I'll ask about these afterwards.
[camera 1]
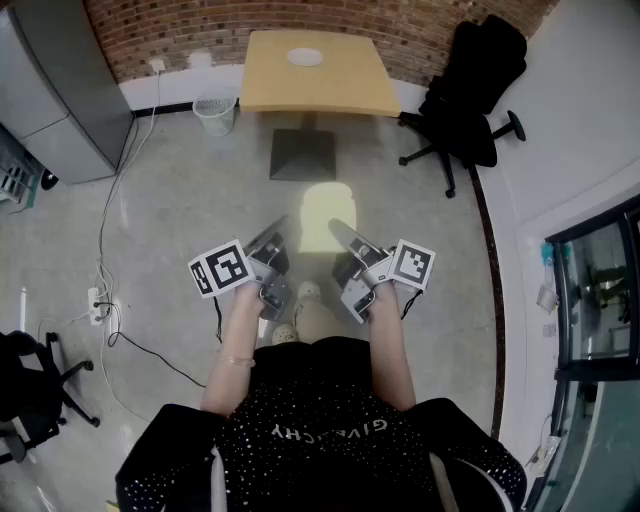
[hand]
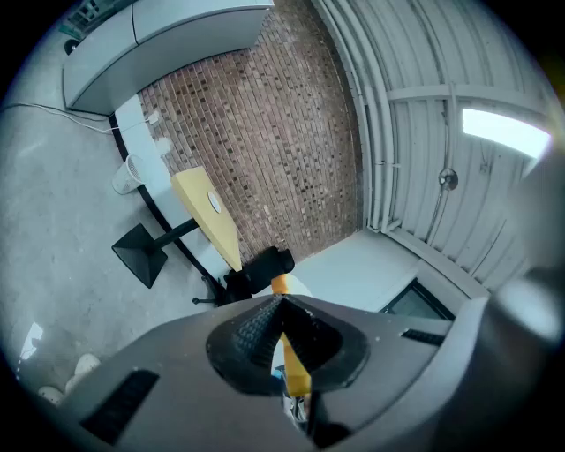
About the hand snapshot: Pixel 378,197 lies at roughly 1.65 m from the camera.
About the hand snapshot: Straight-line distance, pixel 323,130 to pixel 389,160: 0.87 m.
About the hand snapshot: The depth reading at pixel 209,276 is 1.58 m.
